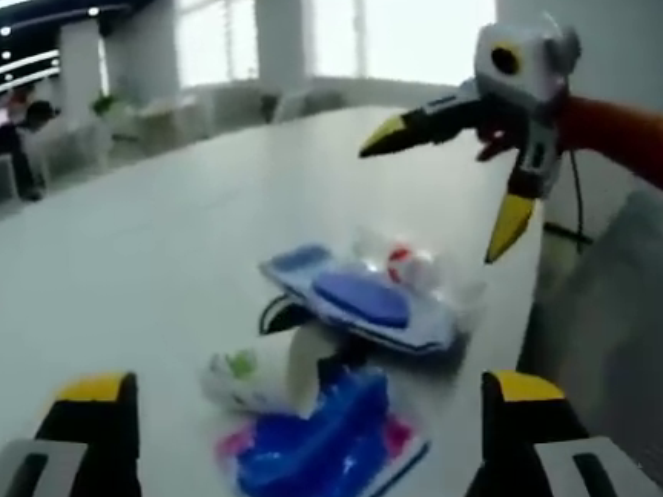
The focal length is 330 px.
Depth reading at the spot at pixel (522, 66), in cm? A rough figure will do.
18cm.
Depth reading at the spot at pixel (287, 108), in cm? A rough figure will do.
152cm.
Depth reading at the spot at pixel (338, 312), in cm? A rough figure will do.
30cm.
